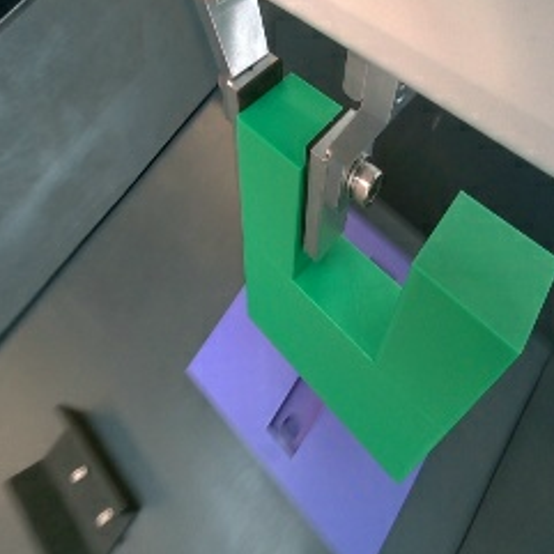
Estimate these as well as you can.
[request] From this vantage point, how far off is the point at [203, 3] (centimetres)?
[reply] about 11.5 centimetres
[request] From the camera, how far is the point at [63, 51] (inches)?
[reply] about 18.7 inches
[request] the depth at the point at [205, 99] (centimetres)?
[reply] about 57.2 centimetres
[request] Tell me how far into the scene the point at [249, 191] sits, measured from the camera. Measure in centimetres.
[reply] about 14.1 centimetres
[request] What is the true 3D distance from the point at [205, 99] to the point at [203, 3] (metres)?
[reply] about 0.489 metres
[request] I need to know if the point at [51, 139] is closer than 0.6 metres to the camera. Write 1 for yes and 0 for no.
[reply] 1
